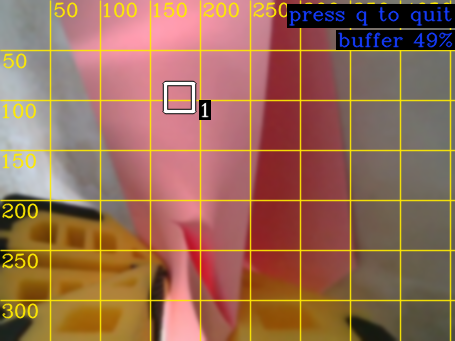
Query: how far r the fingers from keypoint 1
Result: 53 mm
